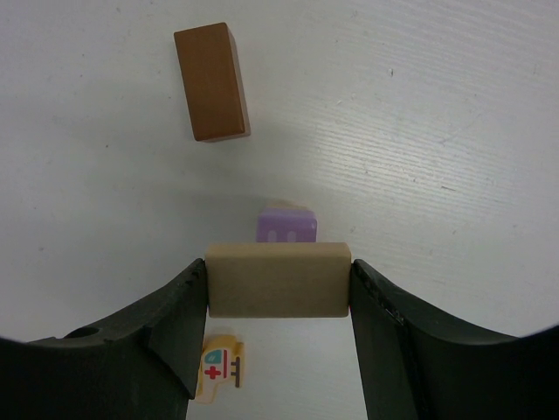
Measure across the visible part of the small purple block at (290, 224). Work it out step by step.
Actual span ≈ 3.2 cm
Edge pixels: (257, 224), (316, 224)
Span in pixels = 316 - 257 = 59 px
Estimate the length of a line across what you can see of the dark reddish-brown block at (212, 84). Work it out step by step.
Actual span ≈ 6.1 cm
Edge pixels: (201, 26), (224, 139)
Span in pixels = sqrt((224 - 201)^2 + (139 - 26)^2) = 115 px
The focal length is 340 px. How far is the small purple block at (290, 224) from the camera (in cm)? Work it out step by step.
Depth = focal length * actual span / span in pixels = 340 * 3.2 / 59 = 18.4 cm
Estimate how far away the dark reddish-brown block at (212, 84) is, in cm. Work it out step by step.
Depth = focal length * actual span / span in pixels = 340 * 6.1 / 115 = 18.0 cm
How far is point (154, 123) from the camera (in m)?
0.221
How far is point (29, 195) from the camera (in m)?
0.232
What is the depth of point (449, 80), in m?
0.211
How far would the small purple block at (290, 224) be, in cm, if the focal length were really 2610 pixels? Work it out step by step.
Depth = focal length * actual span / span in pixels = 2610 * 3.2 / 59 = 141.6 cm
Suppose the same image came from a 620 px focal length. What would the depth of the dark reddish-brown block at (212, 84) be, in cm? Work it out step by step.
Depth = focal length * actual span / span in pixels = 620 * 6.1 / 115 = 32.9 cm
